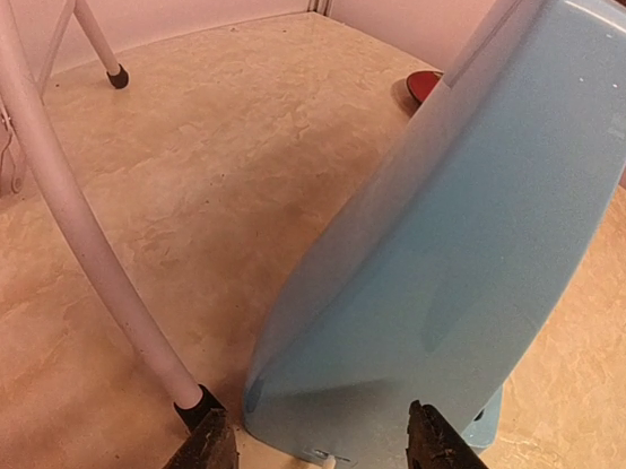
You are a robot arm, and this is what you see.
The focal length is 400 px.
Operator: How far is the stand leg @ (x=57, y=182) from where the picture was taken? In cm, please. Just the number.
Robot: 11
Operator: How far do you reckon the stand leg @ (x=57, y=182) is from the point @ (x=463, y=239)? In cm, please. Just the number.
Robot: 12
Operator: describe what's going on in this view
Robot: a large, smooth plastic object leans across the right side, with dark gripper fingers at the bottom edge. pale metal tubes with dark end caps stand on a mottled floor to the left. part of a round object peeks out near the wall at the back.
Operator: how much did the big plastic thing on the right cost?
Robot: i can't tell its price from a photo.
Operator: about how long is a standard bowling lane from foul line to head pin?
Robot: it's 60 feet, or about 18.3 metres.
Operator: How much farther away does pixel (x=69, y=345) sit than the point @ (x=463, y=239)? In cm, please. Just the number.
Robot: 10
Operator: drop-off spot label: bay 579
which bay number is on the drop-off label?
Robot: the label says bay 579.
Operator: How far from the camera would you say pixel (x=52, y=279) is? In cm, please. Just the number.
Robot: 21
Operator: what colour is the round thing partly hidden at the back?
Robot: it's red.
